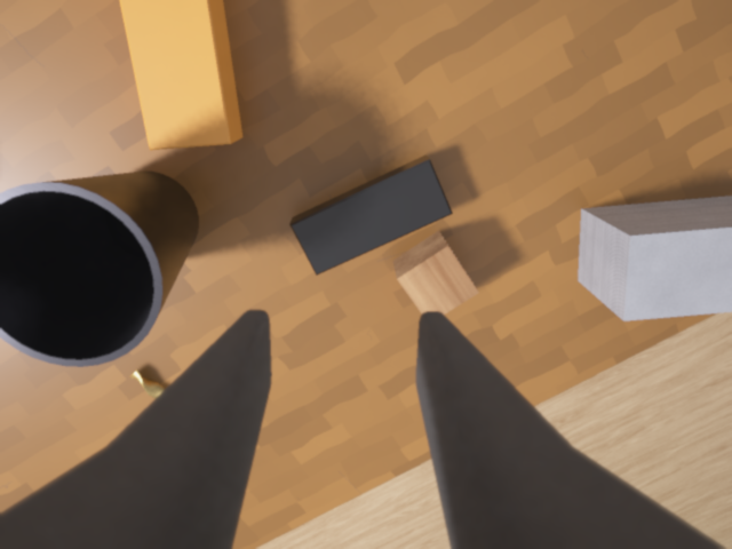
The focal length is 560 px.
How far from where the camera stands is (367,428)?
1.133 feet

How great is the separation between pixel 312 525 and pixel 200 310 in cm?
130.1

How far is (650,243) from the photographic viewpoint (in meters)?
0.251

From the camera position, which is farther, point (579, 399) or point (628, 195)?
point (579, 399)

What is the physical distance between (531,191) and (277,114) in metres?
0.139

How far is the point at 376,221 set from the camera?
28.4cm

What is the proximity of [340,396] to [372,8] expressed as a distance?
0.701 ft

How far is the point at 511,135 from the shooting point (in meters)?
0.289

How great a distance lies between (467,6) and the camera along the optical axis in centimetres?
26.9

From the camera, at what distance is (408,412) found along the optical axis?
1.124 feet

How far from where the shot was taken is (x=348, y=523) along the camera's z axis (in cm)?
145.4

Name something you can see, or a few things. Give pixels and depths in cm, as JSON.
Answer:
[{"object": "cup", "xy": [90, 263], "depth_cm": 27.3}, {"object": "cube", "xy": [434, 276], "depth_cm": 28.1}, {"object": "block", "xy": [371, 215], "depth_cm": 28.3}]

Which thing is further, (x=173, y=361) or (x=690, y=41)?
(x=173, y=361)

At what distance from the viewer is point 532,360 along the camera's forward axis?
333 millimetres

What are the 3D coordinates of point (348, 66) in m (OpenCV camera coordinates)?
(-0.009, -0.103, 0.276)

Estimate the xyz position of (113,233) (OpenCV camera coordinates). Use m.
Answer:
(-0.134, -0.022, 0.297)

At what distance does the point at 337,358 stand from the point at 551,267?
13.3 cm

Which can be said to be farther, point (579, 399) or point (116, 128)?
point (579, 399)
